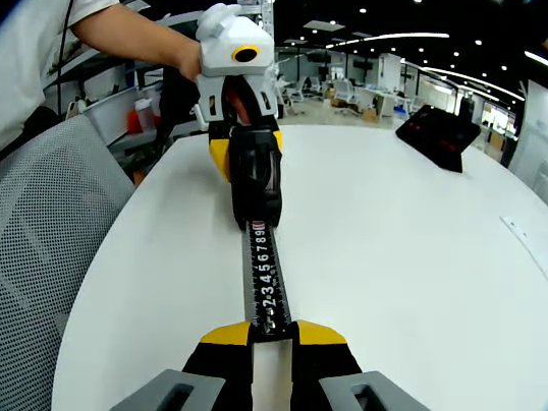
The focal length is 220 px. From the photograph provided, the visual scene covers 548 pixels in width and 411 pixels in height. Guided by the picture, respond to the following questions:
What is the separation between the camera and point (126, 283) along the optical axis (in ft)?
0.473

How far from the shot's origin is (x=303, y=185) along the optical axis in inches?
10.51

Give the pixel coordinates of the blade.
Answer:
(266, 276)

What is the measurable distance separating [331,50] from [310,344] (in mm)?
6277

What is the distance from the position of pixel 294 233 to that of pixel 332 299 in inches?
2.93

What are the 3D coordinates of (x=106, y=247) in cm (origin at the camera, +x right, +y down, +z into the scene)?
(-18.1, 4.3, 17.8)

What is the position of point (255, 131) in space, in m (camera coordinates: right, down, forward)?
(-0.017, -0.066, 0.185)

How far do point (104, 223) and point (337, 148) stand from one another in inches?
16.08

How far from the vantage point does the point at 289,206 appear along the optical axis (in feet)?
0.763

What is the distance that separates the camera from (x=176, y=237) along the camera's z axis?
192 millimetres

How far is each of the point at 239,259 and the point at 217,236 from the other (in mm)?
37

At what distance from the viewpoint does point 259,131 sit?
0.606 ft

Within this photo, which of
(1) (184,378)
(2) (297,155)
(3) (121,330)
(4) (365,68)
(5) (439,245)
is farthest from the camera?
(4) (365,68)

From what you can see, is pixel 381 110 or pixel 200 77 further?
pixel 381 110

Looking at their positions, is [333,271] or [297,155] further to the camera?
[297,155]

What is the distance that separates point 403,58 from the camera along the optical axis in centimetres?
385.1

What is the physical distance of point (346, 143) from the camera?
0.407 metres

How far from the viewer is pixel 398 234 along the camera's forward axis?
0.190 m
